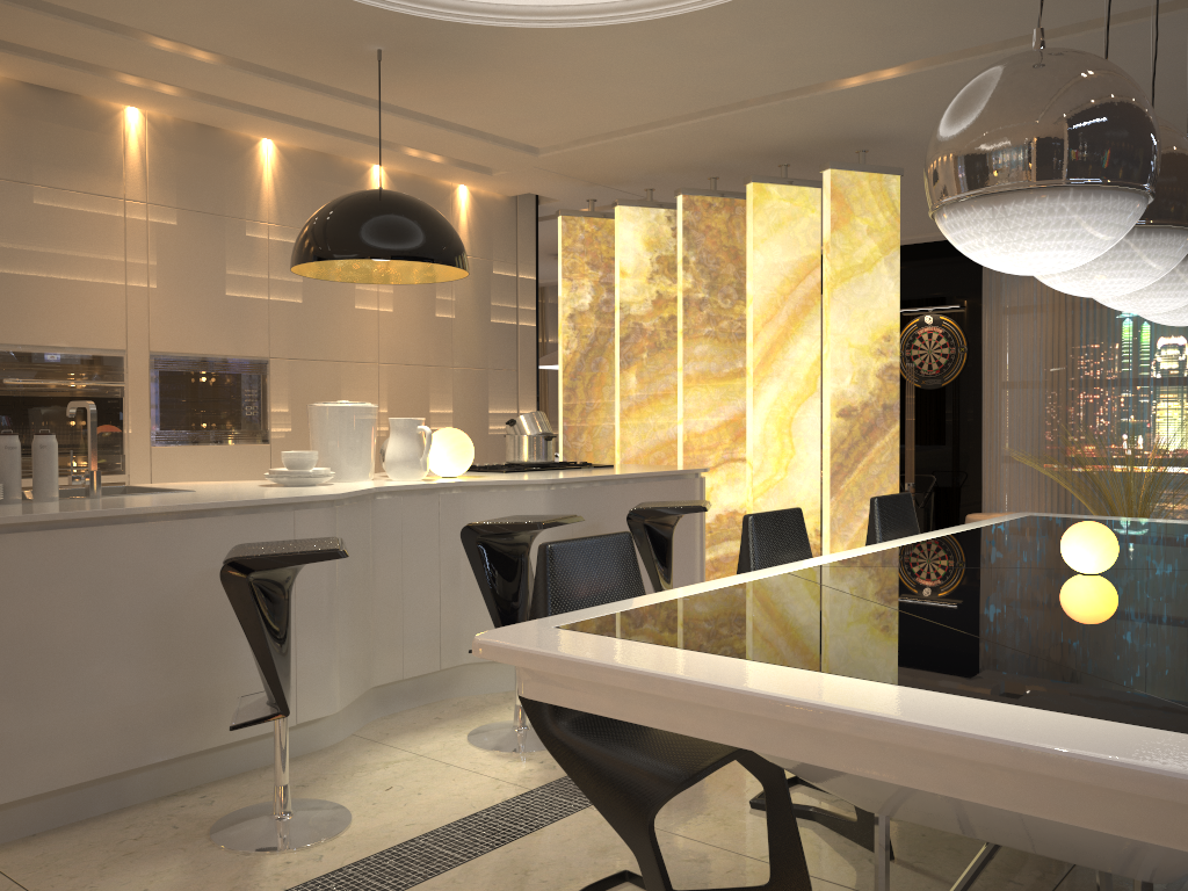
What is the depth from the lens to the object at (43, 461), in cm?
314.9
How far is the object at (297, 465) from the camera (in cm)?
393.0
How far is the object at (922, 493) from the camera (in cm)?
888.6
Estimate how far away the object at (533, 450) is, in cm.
519.7
